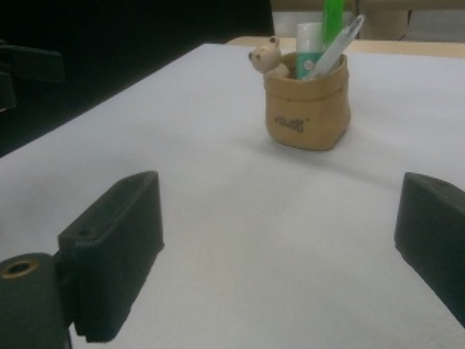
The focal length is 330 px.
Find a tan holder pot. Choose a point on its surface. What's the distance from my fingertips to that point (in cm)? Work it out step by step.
Where the fingertips would meet: pixel (274, 186), depth ≈ 11.2 cm
Tan holder pot: pixel (308, 103), depth ≈ 28.9 cm
Ahead = object depth - fingertip depth = 28.9 - 11.2 = 17.7 cm
Right of the fingertips ≈ 4.4 cm
Down from the fingertips ≈ -6.3 cm
Total distance = √(ahead² + right² + down²) = √(17.7² + 4.4² + (-6.3)²) = 19.3 cm
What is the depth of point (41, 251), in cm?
30.0
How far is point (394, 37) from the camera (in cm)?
201.6
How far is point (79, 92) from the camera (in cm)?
106.5
